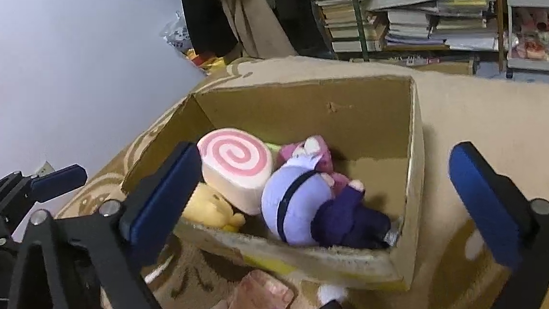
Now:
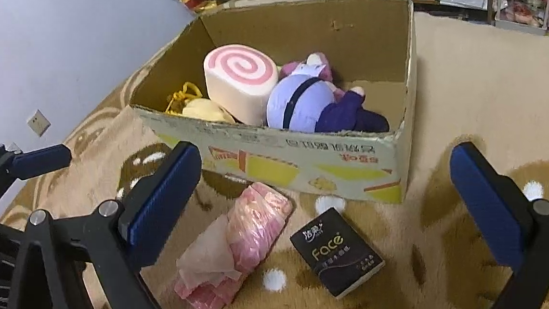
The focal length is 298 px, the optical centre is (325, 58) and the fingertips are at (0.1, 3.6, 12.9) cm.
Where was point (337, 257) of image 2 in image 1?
out of view
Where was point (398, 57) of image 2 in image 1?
[401, 136]
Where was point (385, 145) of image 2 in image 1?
[379, 262]
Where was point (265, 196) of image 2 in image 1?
[264, 285]
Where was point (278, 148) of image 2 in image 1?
[271, 254]
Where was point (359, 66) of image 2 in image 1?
[361, 145]
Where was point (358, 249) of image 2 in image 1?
out of view
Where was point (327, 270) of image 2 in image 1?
out of view
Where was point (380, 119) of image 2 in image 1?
[380, 216]
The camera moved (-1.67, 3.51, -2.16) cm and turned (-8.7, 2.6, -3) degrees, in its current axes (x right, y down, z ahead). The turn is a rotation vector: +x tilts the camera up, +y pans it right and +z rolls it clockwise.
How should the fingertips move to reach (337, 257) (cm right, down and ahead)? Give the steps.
Same point in image 1: out of view, so can't triangulate
Depth ~ 18.4 cm
Right of the camera ~ 0.9 cm
Down from the camera ~ 14.6 cm
Offset = (right, down, depth) - fingertips = (0.9, 14.6, 18.4) - (0.1, 3.6, 12.9) = (0.8, 11.0, 5.5) cm
Is that point where the fingertips would close? no
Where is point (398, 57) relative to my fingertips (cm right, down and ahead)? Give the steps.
Same point in image 1: (401, 136)
Lens distortion: too large to triangulate
Depth ~ 29.5 cm
Right of the camera ~ 7.4 cm
Down from the camera ~ -0.2 cm
Offset = (right, down, depth) - fingertips = (7.4, -0.2, 29.5) - (0.1, 3.6, 12.9) = (7.3, -3.8, 16.6) cm
Is that point where the fingertips would close? no
